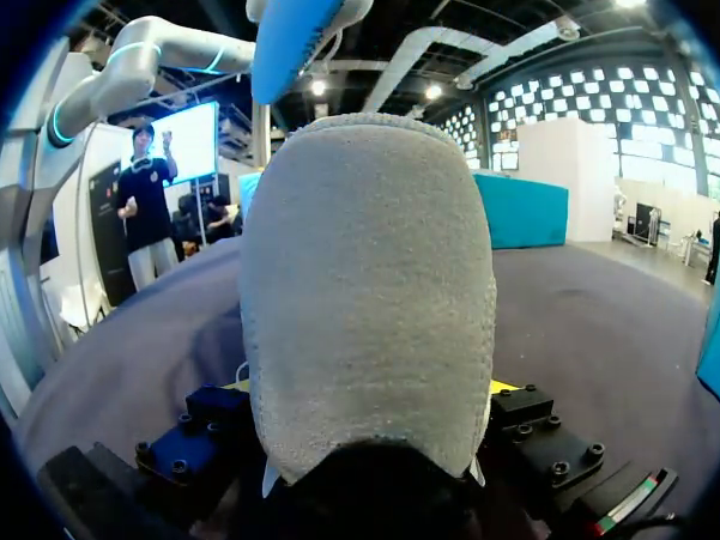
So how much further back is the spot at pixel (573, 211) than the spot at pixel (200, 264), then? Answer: Relative to the spot at pixel (200, 264), the spot at pixel (573, 211) is further back by 2889 mm.
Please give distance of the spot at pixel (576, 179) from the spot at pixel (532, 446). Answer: The spot at pixel (576, 179) and the spot at pixel (532, 446) sit about 5270 mm from each other.
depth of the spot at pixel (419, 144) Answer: The depth of the spot at pixel (419, 144) is 61 mm.
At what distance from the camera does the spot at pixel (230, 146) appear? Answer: In camera coordinates, the spot at pixel (230, 146) has a depth of 4914 mm.
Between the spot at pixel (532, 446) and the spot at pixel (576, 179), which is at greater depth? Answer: Between the spot at pixel (532, 446) and the spot at pixel (576, 179), the greater distance from the camera belongs to the spot at pixel (576, 179).
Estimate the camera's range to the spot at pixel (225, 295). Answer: In camera coordinates, the spot at pixel (225, 295) has a depth of 300 mm.
